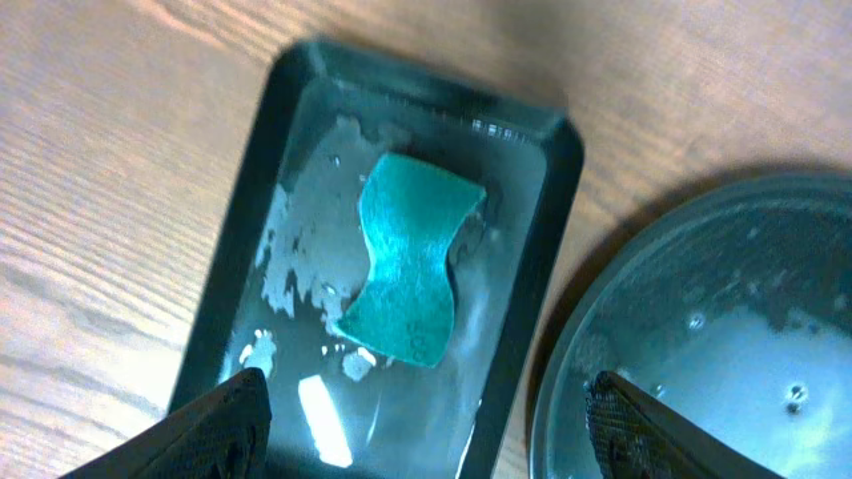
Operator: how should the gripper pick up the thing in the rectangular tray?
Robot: pinch it gently across its narrow middle and lift straight up, since it looks soft and may be wet.
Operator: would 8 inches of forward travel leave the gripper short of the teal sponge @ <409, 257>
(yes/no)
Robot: No.
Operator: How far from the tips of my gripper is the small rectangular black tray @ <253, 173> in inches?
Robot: Distance from the fingertips to the small rectangular black tray @ <253, 173>: 8.1 inches.
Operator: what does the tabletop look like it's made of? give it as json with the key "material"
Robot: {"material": "wood or wood-look laminate"}
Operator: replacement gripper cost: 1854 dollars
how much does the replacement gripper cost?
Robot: the replacement gripper costs 1854 dollars.
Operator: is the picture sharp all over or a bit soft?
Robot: it's a bit soft and blurry overall, though the main shapes are still easy to make out.
